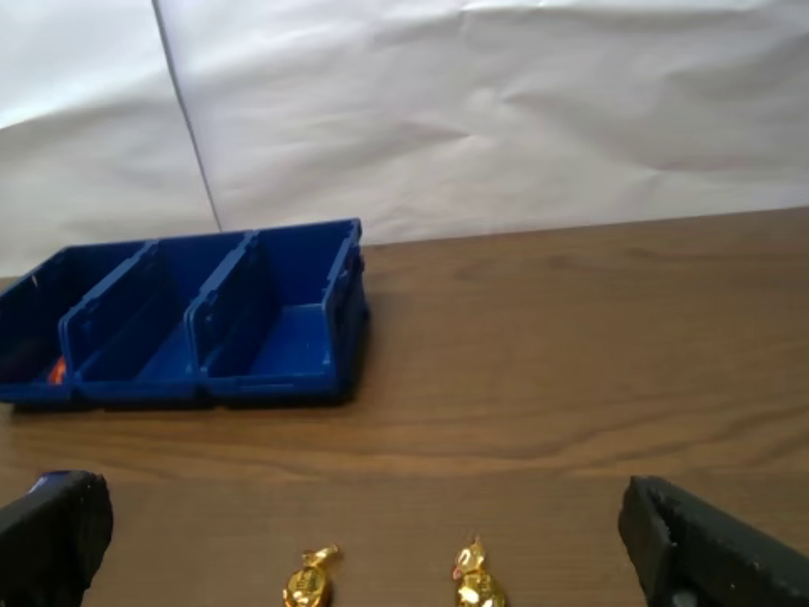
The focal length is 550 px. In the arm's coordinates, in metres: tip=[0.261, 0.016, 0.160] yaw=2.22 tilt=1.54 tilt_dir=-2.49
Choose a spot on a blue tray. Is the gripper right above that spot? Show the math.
Blue tray: at (218, 314)
Where the gripper would land: below the image
Offset right in the image ≈ -0.135 m
Offset up in the image ≈ 0.269 m
Image right, in the arm's axes = (cos(yaw), sin(yaw)) = (cos(2.22), sin(2.22)) = (-0.605, 0.797)
Image up, in the arm's axes = (-sin(yaw), cos(yaw)) = (-0.797, -0.605)
Move = offset right × image right + offset up × image up = -0.135 × (-0.605, 0.797) + 0.269 × (-0.797, -0.605) = (-0.133, -0.270) m
Target = tip + move = (0.261, 0.016) + (-0.133, -0.270) = (0.128, -0.254) m
Length of the move = √((-0.133)² + (-0.270)²) = 0.301 m
Lined up (within 0.02 m)? 0.301 ≥ 0.02, so no
